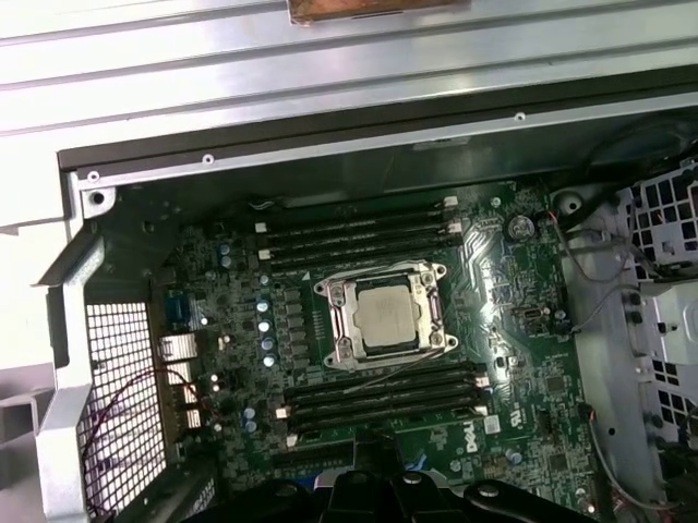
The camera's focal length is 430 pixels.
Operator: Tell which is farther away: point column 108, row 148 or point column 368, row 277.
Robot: Point column 368, row 277 is the farther one.
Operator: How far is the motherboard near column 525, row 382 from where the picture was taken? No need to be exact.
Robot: Maybe 33 cm.
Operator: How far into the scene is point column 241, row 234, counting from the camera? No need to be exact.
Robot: Maybe 33 cm.
